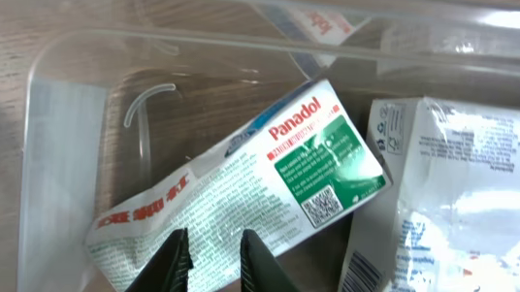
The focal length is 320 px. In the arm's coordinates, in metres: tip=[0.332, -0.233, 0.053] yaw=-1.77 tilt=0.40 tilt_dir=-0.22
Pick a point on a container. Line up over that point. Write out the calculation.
Container: at (45, 37)
Going straight down, the gripper lands at: (214, 214)
Offset right in the image ≈ -0.084 m
Offset up in the image ≈ 0.077 m
Image right, in the arm's axes = (cos(yaw), sin(yaw)) = (cos(-1.77), sin(-1.77)) = (-0.198, -0.980)
Image up, in the arm's axes = (-sin(yaw), cos(yaw)) = (0.980, -0.198)
Move = offset right × image right + offset up × image up = -0.084 × (-0.198, -0.980) + 0.077 × (0.980, -0.198) = (0.092, 0.067) m
New position = tip + move = (0.332, -0.233) + (0.092, 0.067) = (0.424, -0.166) m
Length of the move = √(0.092² + 0.067²) = 0.114 m
Already lined up (within 0.02 m)? 0.114 ≥ 0.02, so no
